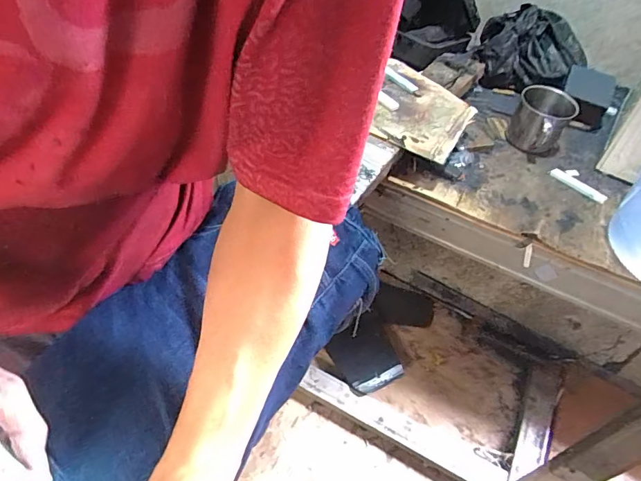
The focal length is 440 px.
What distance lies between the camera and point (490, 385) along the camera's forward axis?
4.163 ft

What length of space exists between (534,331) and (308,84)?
4.115 feet

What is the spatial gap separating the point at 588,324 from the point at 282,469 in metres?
0.899

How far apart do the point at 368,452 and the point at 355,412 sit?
10.3 centimetres

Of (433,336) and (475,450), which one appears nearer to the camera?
(475,450)

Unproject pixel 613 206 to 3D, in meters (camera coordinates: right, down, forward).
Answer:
(0.388, -0.045, 0.586)

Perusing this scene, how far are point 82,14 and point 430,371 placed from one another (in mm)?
1285

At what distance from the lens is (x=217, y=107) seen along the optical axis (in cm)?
26.5

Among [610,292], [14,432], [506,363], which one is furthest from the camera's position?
[506,363]

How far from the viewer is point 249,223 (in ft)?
1.025

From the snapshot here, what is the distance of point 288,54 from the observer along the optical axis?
0.233m

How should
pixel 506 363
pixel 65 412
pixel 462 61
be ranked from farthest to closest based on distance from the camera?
pixel 506 363 → pixel 462 61 → pixel 65 412

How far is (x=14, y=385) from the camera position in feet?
0.974

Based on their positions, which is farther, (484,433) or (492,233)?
(484,433)

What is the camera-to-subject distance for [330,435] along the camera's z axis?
1.187 metres

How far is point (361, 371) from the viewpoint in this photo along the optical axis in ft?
4.085

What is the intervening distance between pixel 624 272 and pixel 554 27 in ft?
1.667

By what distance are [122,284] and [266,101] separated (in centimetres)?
26.4

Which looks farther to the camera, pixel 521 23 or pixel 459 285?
pixel 459 285

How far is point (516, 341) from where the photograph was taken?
1310mm

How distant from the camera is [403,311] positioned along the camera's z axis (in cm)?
144.0

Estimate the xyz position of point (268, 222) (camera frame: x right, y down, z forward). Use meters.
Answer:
(-0.035, -0.012, 0.302)

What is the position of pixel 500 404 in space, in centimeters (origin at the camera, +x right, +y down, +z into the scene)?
(50.4, 45.7, 123.9)
